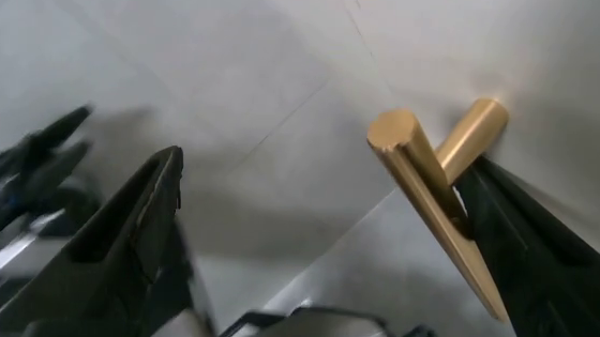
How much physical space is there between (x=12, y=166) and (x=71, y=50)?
6.95 inches

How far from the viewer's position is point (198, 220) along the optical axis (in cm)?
69.8

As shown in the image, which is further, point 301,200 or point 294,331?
point 301,200

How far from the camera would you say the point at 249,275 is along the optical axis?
33.28 inches

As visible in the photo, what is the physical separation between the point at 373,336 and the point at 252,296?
48.5cm

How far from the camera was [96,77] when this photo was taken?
0.506 metres

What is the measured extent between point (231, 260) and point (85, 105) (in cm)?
45.0

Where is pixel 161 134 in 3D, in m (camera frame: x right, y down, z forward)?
(-0.230, -0.057, 0.570)

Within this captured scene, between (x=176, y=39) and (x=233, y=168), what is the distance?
0.243 m

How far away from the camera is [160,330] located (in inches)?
16.78

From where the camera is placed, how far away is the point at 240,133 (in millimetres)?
625

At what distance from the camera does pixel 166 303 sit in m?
0.436

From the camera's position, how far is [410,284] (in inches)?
29.06

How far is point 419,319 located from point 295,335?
0.292 meters

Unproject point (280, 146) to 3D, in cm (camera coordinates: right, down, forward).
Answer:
(-3.9, -4.3, 66.4)

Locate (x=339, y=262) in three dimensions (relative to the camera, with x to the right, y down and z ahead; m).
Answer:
(0.095, 0.231, 0.864)

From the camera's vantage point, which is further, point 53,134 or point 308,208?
point 308,208

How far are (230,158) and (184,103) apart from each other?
0.130 metres

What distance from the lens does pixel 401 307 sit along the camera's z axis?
2.374 ft

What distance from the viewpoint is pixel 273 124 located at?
0.640 m

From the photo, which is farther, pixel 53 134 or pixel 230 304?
pixel 230 304
